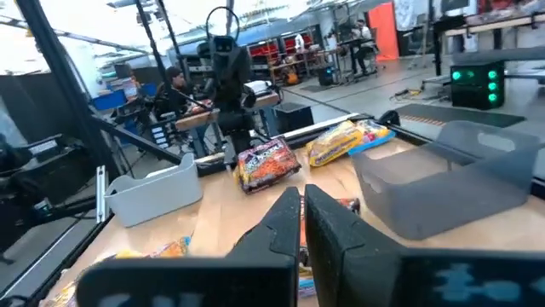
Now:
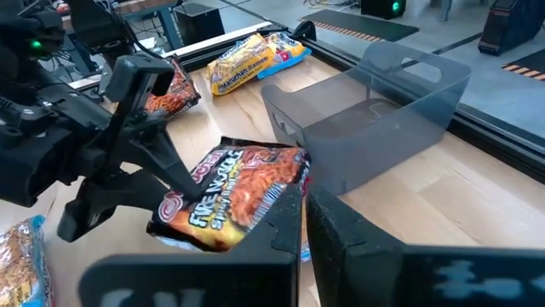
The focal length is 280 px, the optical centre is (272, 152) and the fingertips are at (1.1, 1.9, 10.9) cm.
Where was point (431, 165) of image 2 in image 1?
[515, 222]
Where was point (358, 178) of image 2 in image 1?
[437, 226]
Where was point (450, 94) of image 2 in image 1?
[517, 157]
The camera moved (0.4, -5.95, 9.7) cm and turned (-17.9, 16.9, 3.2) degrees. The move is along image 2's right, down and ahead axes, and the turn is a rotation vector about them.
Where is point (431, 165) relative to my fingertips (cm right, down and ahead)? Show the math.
Match in image 1: (515, 222)
Lens distortion: small
Without the rotation = (515, 222) rotated by (17.9, -16.9, -3.2) degrees = (395, 119)
Shift in y = 119 - 165 = -46 px
Pixels from centre = 119 - 152 = -33 px
Depth = (focal length * move down - pixels from centre * move ahead) / shift = (280 * (-5.95) - (-33) * 9.7) / (-46) = (-1666 - (-320.1)) / (-46) = -1345.9 / (-46) = 29.3 cm
Right of the camera = (x - centre x) * depth / focal length = (431 - 272) * 29.3 / 280 = 16.6 cm
Down from the camera = (y - centre y) * depth / focal length = (165 - 152) * 29.3 / 280 = 1.4 cm
Offset = (right, down, depth) - fingertips = (16.6, 1.4, 29.3) - (1.1, 1.9, 10.9) = (15.5, -0.5, 18.4) cm
Between the fingers? no
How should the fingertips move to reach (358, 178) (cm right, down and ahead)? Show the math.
Match in image 1: (437, 226)
Lens distortion: small
Without the rotation = (437, 226) rotated by (17.9, -16.9, -3.2) degrees = (338, 127)
Shift in y = 127 - 178 = -51 px
Pixels from centre = 127 - 152 = -25 px
Depth = (focal length * move down - pixels from centre * move ahead) / shift = (280 * (-5.95) - (-25) * 9.7) / (-51) = (-1666 - (-242.5)) / (-51) = -1423.5 / (-51) = 27.9 cm
Right of the camera = (x - centre x) * depth / focal length = (358 - 272) * 27.9 / 280 = 8.6 cm
Down from the camera = (y - centre y) * depth / focal length = (178 - 152) * 27.9 / 280 = 2.6 cm
Offset = (right, down, depth) - fingertips = (8.6, 2.6, 27.9) - (1.1, 1.9, 10.9) = (7.5, 0.7, 17.0) cm
Between the fingers? no
